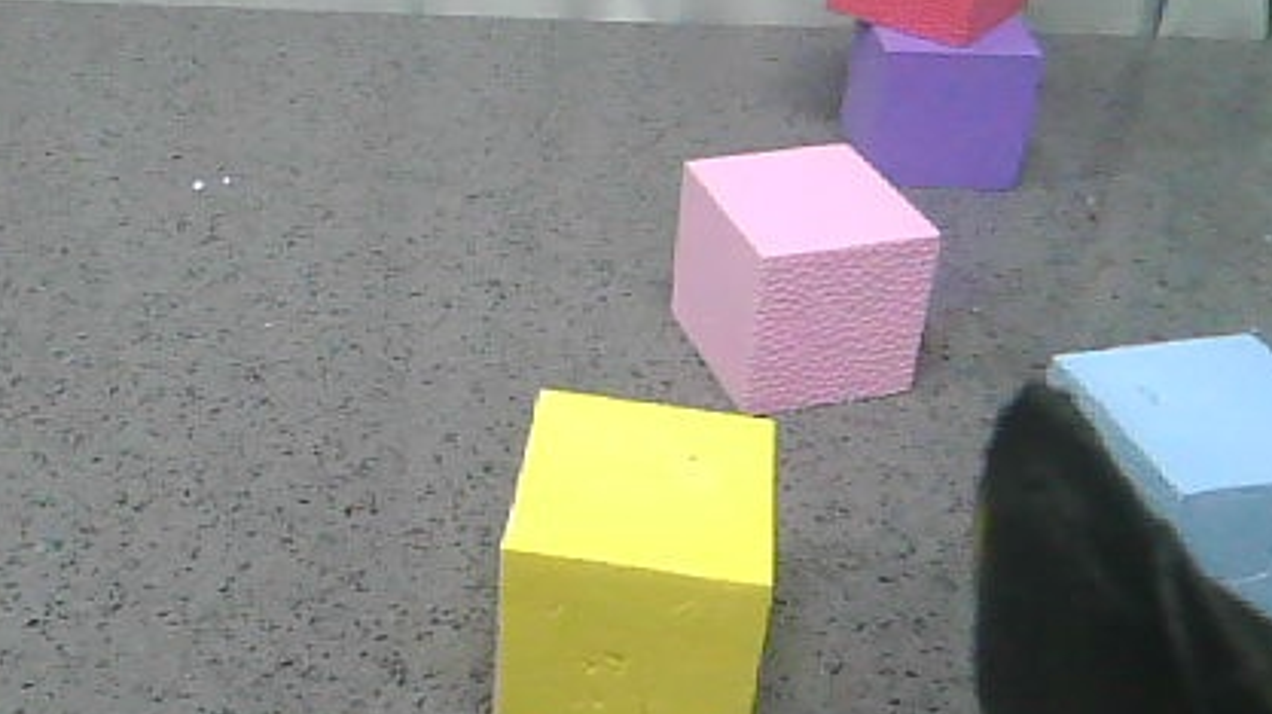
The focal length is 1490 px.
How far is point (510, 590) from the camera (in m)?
0.335
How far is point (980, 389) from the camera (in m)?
0.489
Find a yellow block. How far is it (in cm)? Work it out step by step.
Pixel: (642, 520)
Edge pixels: (503, 564), (769, 599)
Size in pixels = sqrt((769 - 503)^2 + (599 - 564)^2) = 268 px
Actual size ≈ 5.8 cm
Depth = focal length * actual size / size in pixels = 1490 * 5.8 / 268 = 32.2 cm
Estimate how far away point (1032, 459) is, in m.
0.096
